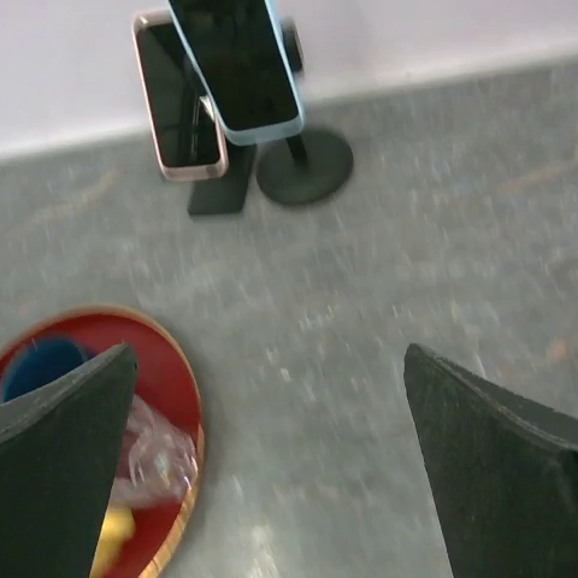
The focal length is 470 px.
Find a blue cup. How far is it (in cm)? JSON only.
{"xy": [46, 360], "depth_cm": 44.1}
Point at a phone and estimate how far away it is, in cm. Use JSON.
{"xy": [231, 36], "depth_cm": 35.7}
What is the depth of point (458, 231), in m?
0.45
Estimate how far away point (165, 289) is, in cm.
52.5
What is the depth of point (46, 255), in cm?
60.5
